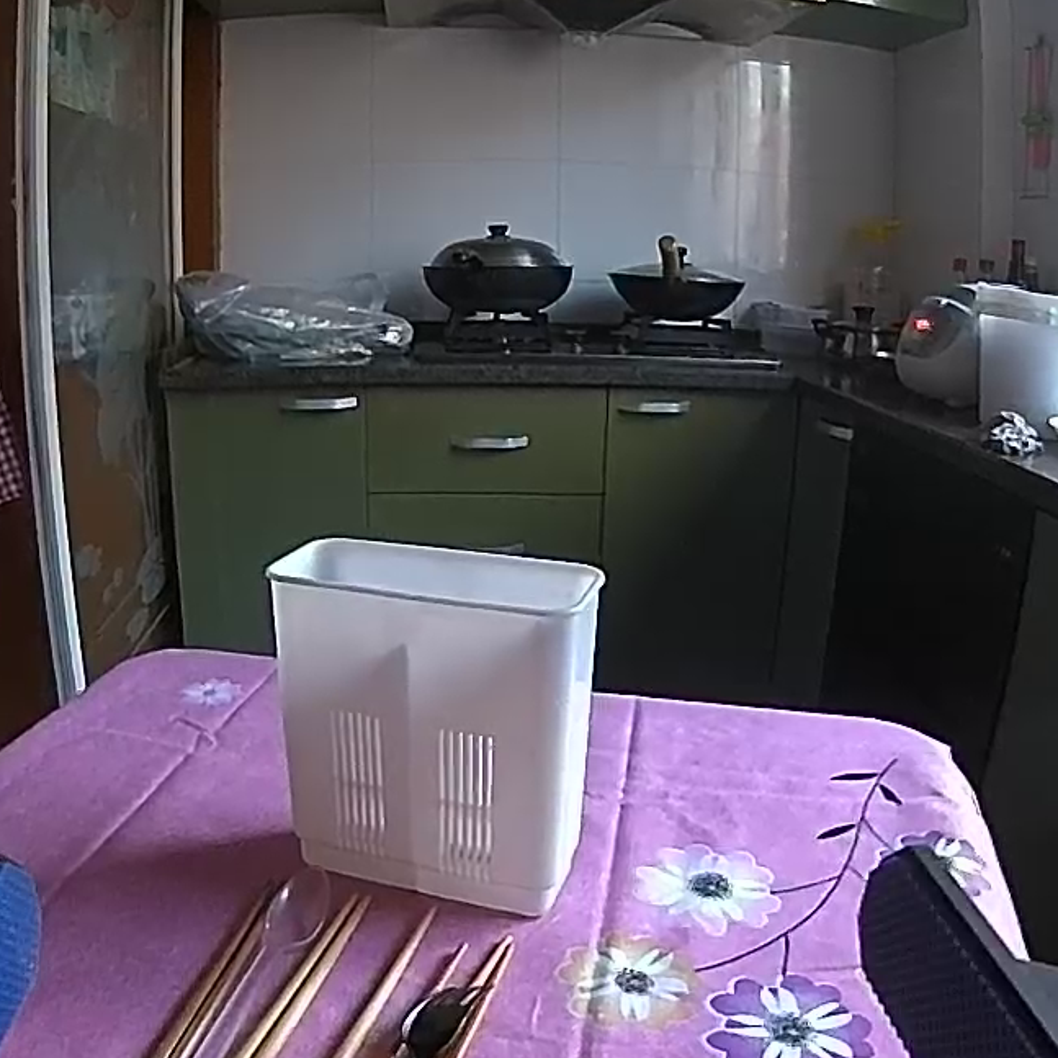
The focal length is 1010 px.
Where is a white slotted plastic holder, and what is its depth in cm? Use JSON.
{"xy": [429, 671], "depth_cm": 42.8}
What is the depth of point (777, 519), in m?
1.986
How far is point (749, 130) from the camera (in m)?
2.250
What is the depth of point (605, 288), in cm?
231.3
